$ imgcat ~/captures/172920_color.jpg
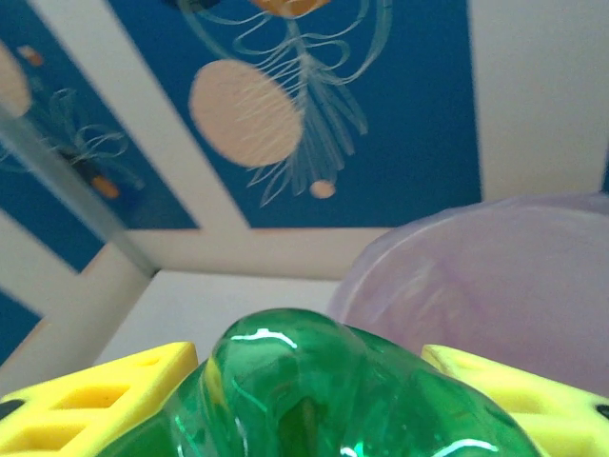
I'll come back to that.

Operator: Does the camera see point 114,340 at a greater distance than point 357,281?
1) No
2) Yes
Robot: 2
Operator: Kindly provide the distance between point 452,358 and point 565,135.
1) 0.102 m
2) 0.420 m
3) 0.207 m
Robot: 2
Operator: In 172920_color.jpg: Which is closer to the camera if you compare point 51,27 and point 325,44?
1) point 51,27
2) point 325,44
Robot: 2
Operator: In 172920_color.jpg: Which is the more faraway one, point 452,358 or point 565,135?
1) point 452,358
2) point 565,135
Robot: 2
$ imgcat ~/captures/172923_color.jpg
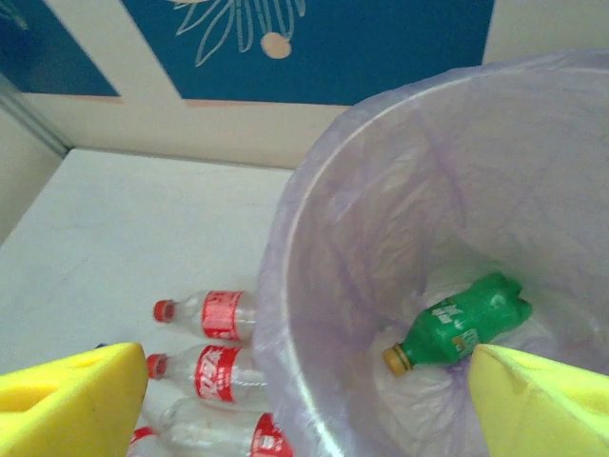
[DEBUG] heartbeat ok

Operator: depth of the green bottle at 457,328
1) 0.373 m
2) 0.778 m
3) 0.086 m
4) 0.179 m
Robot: 1
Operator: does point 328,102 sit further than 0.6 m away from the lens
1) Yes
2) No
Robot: 2
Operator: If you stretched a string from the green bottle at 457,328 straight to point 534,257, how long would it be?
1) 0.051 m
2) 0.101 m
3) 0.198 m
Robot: 2
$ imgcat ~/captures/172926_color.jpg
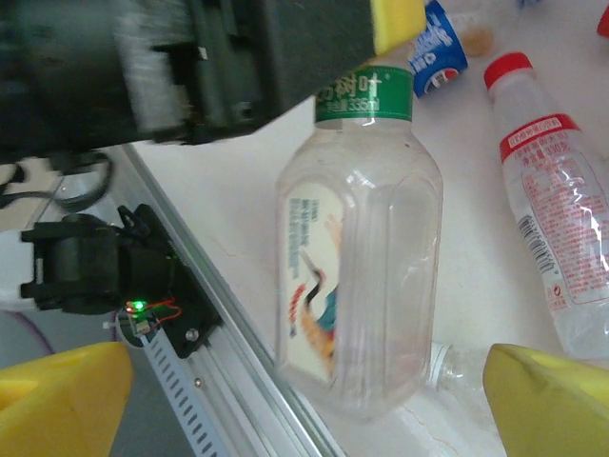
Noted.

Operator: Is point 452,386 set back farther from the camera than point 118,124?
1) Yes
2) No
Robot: 1
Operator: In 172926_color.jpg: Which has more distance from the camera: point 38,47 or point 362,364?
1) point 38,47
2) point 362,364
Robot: 2
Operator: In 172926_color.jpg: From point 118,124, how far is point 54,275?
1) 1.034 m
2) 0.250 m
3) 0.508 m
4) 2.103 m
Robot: 2
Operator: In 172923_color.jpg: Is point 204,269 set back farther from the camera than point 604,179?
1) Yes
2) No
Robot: 1
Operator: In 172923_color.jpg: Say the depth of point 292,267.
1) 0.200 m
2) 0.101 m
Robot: 1
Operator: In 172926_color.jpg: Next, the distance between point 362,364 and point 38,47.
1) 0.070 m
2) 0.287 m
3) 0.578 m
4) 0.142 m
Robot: 4
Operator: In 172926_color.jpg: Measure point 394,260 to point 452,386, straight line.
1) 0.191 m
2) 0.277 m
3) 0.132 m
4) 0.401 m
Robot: 1
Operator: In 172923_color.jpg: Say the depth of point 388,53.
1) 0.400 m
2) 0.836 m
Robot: 1
